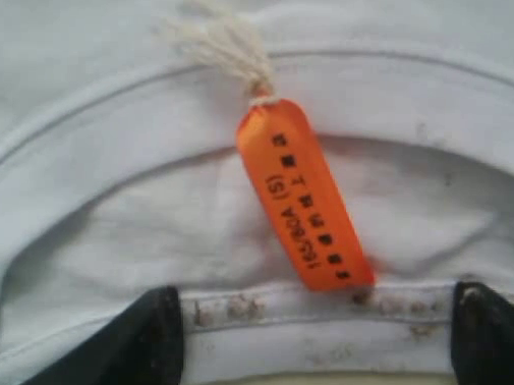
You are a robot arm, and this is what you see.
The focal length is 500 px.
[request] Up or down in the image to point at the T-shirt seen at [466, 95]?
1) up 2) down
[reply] 1
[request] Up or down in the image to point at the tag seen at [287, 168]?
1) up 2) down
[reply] 1
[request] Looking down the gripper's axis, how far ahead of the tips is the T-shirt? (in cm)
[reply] 0.7 cm.
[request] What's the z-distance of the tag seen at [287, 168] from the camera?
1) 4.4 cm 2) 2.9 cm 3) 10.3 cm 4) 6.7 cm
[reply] 3
